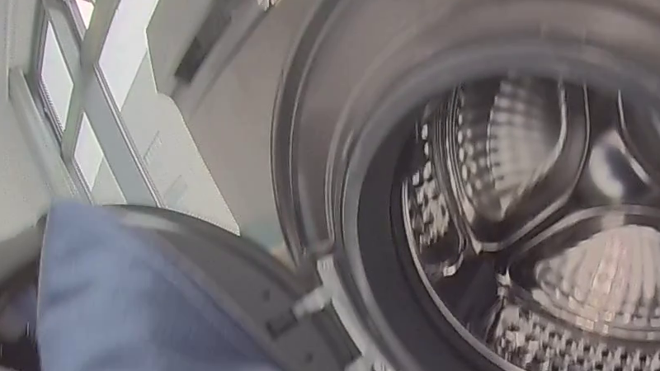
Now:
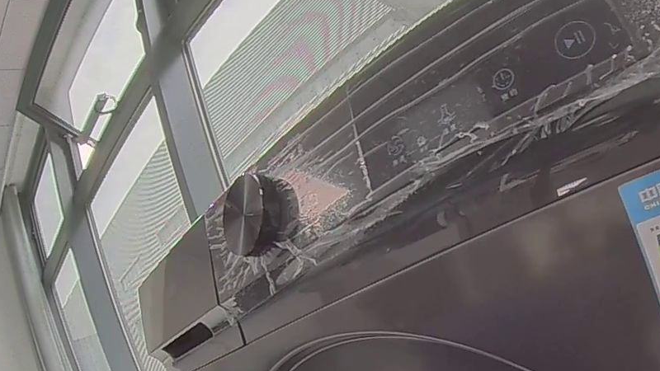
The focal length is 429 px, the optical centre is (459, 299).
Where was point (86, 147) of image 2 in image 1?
[86, 4]
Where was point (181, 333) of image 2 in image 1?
[193, 35]
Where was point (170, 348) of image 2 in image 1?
[181, 69]
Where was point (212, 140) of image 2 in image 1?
out of view
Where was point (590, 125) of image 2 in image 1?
out of view
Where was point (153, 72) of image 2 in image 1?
out of view
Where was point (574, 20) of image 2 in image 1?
out of view
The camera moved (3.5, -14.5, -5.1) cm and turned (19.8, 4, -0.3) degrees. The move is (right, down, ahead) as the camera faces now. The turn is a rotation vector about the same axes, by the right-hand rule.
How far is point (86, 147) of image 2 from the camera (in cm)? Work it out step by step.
Same point in image 1: (86, 4)
Lens distortion: too large to triangulate
Depth by eye ≈ 188.7 cm
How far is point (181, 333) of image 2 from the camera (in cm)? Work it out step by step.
Same point in image 1: (193, 35)
Lens distortion: too large to triangulate
Depth by eye ≈ 37.4 cm
